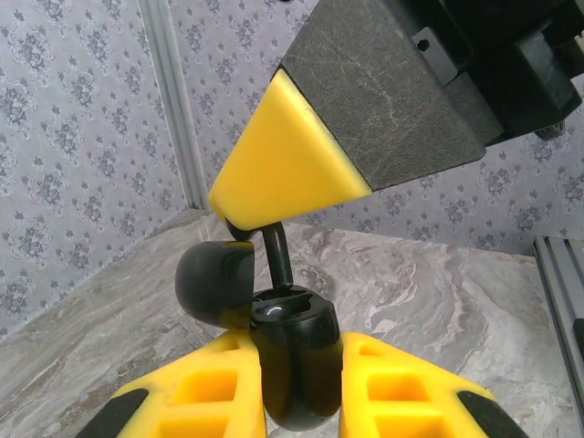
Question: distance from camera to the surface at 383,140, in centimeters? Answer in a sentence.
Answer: From the lens, the surface at 383,140 is about 8.4 centimeters away.

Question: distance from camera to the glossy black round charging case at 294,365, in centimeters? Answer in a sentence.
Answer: From the lens, the glossy black round charging case at 294,365 is about 7.5 centimeters away.

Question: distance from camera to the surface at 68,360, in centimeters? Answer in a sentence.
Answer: From the lens, the surface at 68,360 is about 46.6 centimeters away.

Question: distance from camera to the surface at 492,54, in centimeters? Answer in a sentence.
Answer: From the lens, the surface at 492,54 is about 9.2 centimeters away.

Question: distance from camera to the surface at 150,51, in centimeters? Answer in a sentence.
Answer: From the lens, the surface at 150,51 is about 72.4 centimeters away.

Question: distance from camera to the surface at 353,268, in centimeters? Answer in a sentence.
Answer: From the lens, the surface at 353,268 is about 59.5 centimeters away.

